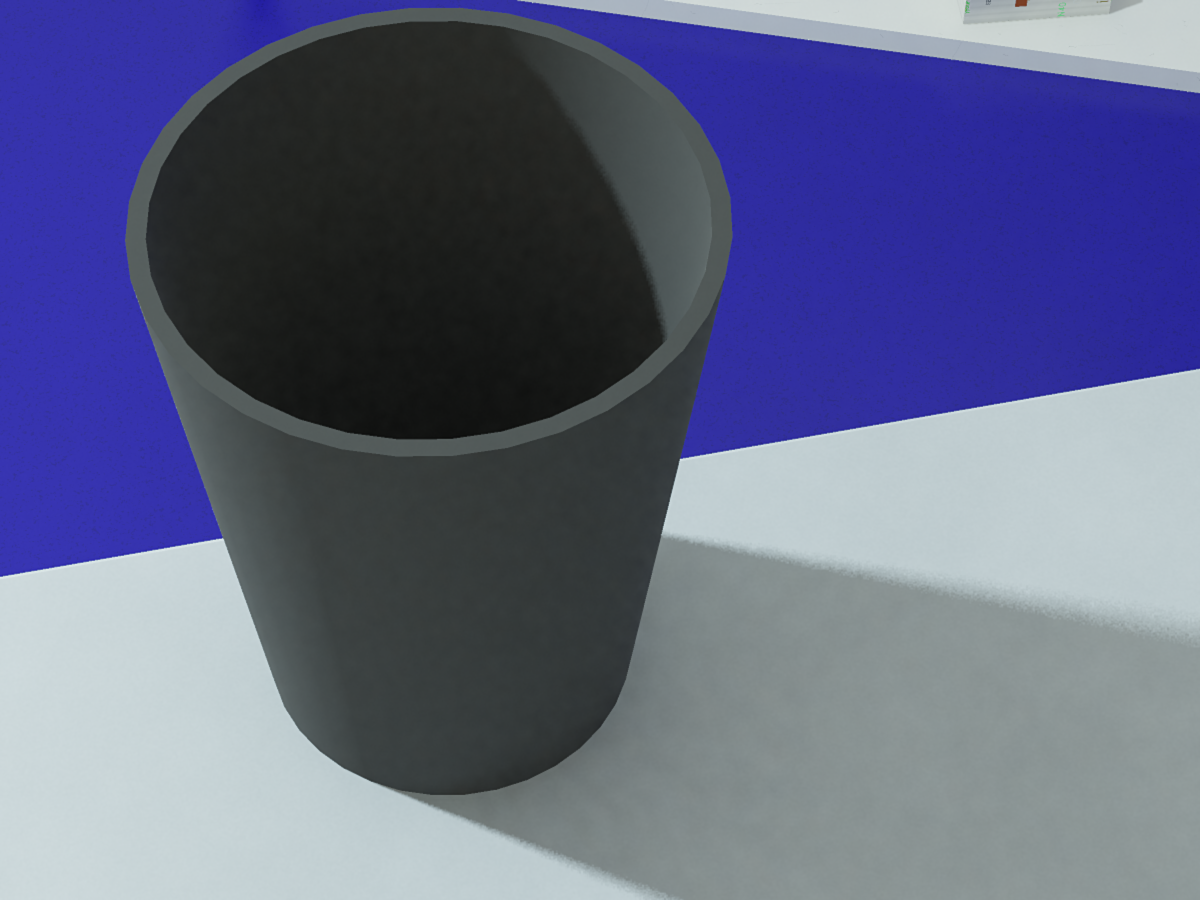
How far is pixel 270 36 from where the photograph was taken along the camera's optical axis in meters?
1.709

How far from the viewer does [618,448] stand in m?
0.467

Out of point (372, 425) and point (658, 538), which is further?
point (372, 425)

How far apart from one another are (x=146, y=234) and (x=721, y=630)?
14.0 centimetres

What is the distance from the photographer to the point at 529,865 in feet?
1.753

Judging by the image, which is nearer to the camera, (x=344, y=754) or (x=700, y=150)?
(x=700, y=150)

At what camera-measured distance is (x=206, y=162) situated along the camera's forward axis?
1.627 feet

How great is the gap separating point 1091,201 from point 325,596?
1.195m

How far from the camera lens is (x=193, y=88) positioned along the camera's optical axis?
5.529ft

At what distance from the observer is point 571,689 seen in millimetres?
525

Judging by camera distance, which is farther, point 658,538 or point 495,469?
point 658,538

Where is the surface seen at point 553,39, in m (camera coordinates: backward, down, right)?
(-0.500, -0.064, -0.007)

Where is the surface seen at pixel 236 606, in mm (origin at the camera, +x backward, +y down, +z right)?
(-567, 27, -64)

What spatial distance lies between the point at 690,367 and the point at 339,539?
5.7cm

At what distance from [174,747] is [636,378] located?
0.437 feet

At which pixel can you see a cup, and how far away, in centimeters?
(436, 308), 54.4 centimeters

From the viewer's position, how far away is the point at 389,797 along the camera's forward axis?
542mm

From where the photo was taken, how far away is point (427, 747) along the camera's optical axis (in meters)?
0.527
